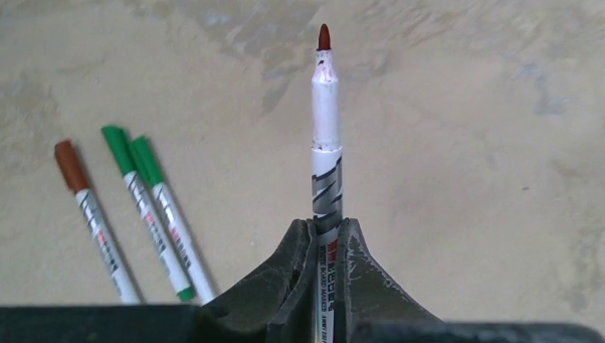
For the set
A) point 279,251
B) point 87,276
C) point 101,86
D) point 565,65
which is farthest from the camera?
point 565,65

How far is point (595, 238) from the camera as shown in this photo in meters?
0.33

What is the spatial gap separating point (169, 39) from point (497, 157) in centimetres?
29.1

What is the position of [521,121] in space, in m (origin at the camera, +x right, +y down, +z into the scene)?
(0.192, -0.044, 0.359)

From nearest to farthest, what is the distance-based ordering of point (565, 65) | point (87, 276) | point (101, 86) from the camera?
point (87, 276), point (101, 86), point (565, 65)

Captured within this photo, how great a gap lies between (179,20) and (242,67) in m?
0.07

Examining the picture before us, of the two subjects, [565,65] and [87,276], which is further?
[565,65]

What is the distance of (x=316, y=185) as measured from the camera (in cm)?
13.5

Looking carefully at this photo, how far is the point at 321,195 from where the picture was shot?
5.30 inches

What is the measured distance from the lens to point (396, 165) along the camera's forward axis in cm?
34.4

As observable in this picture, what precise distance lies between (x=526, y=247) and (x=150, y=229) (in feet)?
0.93

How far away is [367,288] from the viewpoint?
0.283ft

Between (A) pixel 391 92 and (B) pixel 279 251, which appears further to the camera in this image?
(A) pixel 391 92

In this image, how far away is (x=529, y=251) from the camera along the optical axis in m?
0.33

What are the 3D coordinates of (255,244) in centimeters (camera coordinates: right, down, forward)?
(-3.3, 5.3, 32.2)

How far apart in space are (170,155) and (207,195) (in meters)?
0.04

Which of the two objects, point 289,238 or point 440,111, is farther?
point 440,111

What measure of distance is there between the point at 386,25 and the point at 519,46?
12.8 centimetres

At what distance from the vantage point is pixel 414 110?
358 millimetres

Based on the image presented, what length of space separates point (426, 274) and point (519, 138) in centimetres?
14.6

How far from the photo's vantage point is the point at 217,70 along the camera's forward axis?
36.1 centimetres

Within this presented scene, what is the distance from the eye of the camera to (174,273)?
1.002ft

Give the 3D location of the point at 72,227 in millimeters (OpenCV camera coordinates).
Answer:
(-159, 39, 322)
